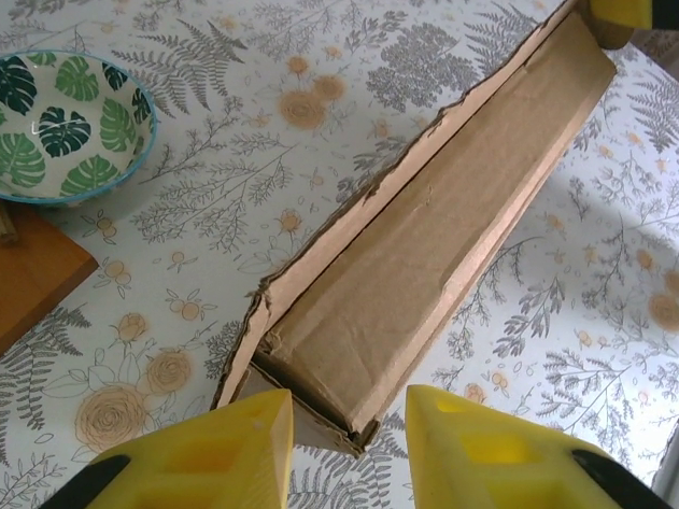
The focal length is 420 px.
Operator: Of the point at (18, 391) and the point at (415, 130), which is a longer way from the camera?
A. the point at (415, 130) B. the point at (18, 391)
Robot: A
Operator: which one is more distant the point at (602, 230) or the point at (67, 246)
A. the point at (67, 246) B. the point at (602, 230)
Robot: B
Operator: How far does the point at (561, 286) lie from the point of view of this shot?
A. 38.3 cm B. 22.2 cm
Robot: A
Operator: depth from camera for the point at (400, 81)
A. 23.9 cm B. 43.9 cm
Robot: B
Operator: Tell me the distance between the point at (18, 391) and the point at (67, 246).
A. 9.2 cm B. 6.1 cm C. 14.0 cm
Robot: A
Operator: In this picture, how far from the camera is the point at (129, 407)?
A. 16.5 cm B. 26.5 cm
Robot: B
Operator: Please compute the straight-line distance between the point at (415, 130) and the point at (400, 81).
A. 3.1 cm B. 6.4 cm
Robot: B
